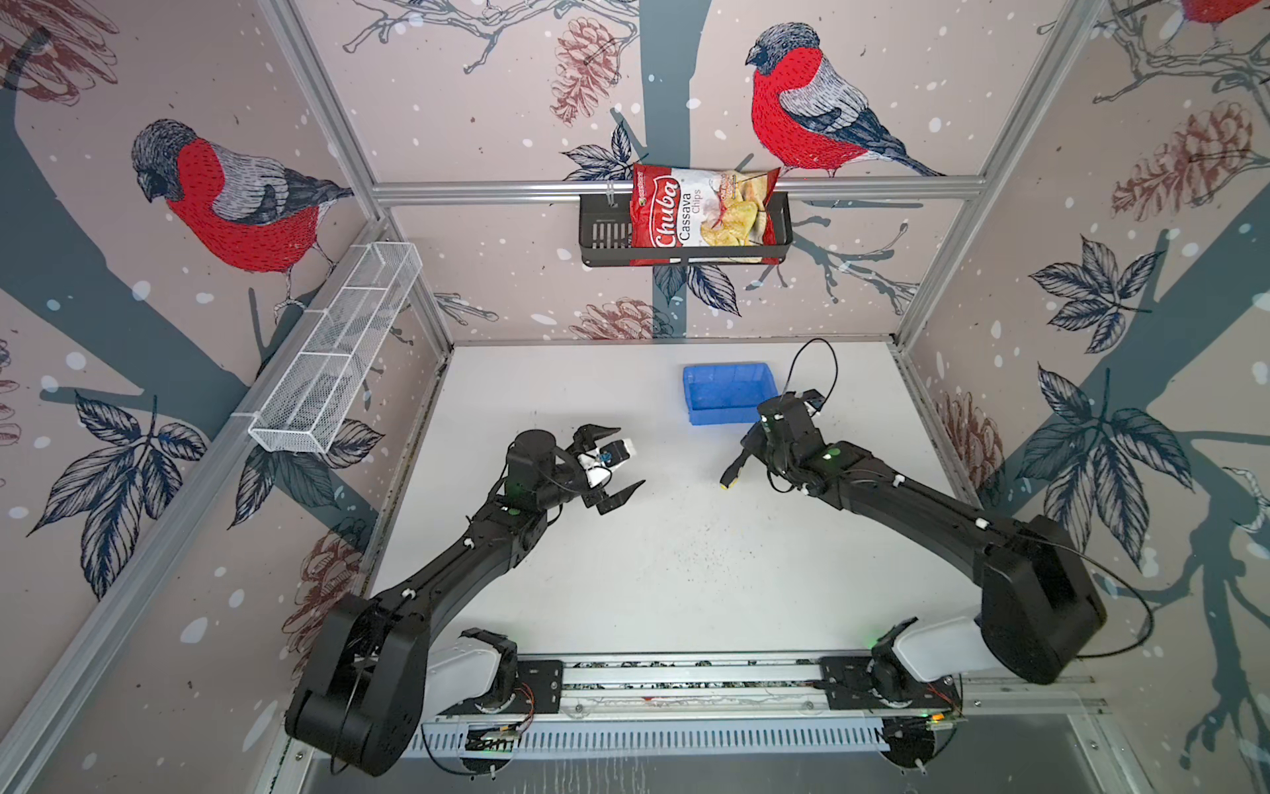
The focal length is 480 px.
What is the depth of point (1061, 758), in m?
0.71
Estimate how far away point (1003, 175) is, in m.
0.91
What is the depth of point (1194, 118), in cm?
58.2
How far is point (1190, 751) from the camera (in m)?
0.62
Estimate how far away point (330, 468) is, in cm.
85.3
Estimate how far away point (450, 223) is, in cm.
102.4
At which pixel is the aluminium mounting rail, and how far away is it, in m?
(598, 687), 0.758 m
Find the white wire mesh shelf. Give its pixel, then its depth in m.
(313, 400), 0.725 m
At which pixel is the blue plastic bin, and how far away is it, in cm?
(716, 395), 110.6 cm
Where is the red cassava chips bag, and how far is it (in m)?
(673, 206), 0.892 m
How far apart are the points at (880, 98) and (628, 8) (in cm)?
46.4
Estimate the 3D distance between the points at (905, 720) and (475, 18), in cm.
127.1
